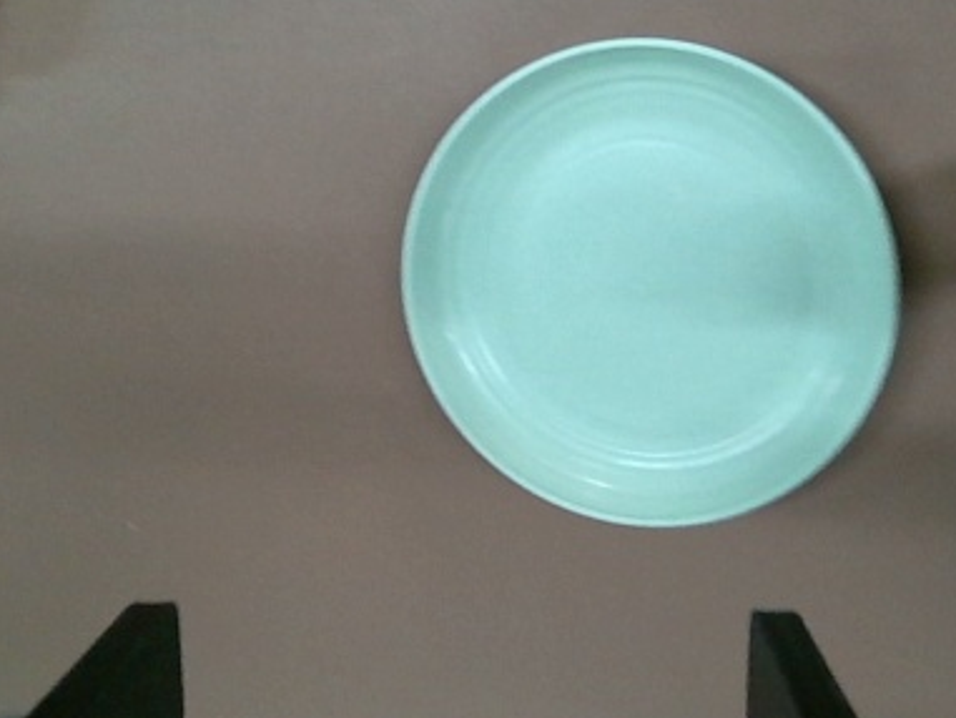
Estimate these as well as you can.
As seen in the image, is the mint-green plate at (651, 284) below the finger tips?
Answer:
No
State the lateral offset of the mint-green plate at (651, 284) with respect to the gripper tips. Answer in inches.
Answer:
2.4 inches to the right
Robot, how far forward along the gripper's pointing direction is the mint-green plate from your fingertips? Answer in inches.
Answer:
Approx. 9.7 inches
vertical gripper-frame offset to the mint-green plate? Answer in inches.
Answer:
1.1 inches up
